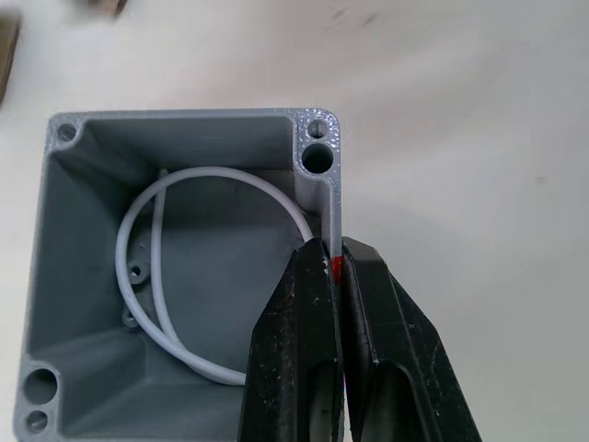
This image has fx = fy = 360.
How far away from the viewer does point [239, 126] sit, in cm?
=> About 9.0 centimetres
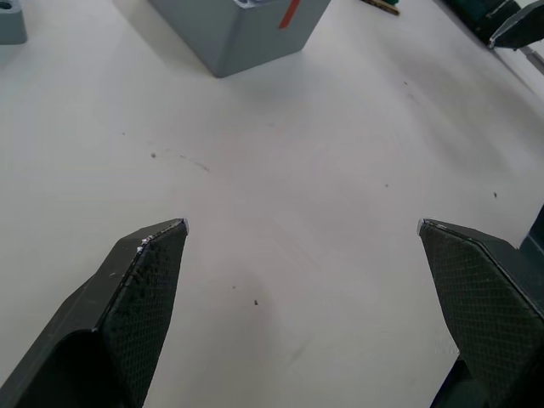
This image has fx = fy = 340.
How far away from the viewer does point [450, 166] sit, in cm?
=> About 24.0 centimetres
